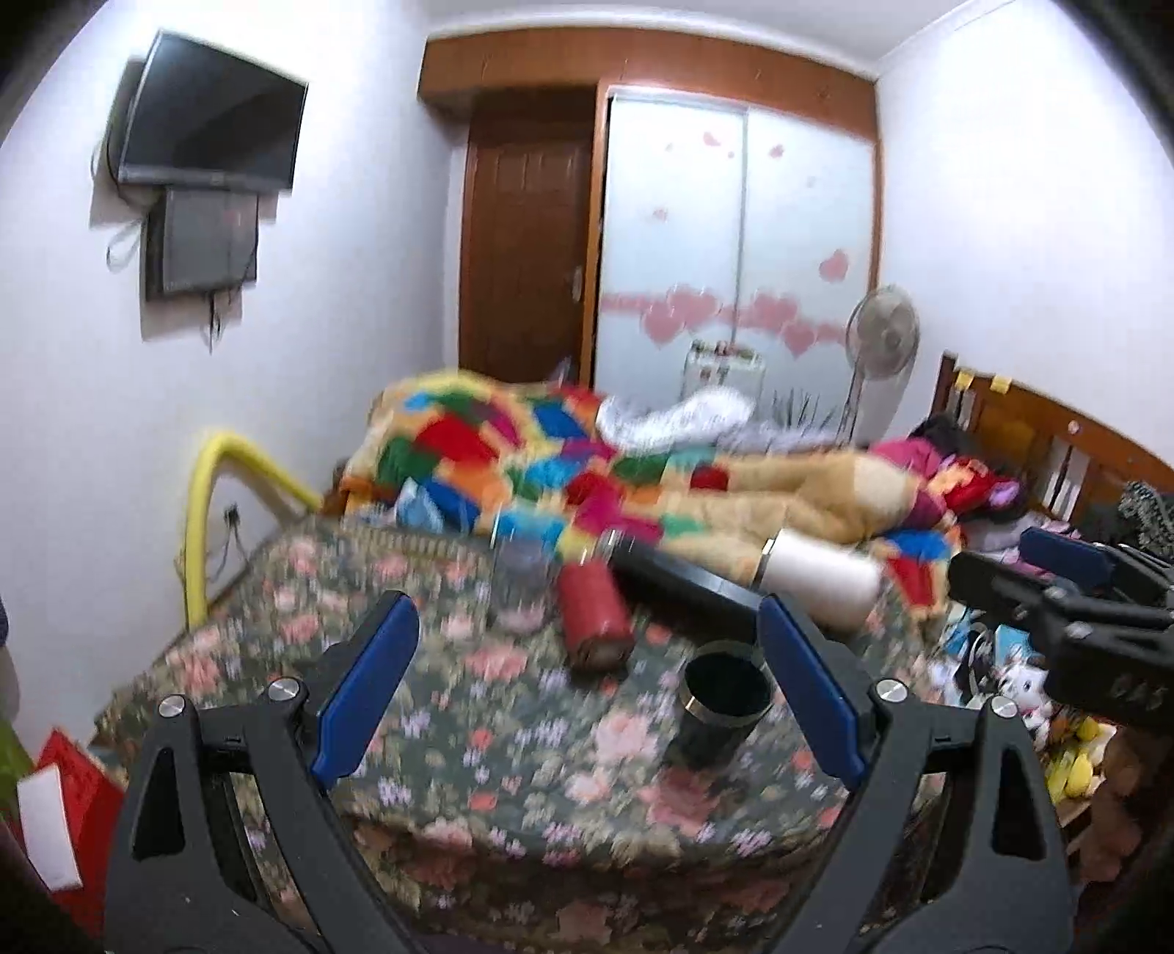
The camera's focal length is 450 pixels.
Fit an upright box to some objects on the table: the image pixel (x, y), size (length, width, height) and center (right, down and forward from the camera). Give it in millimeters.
- red cylindrical bottle: [598, 635], [96, 55, 60], [3, 138, 409] mm

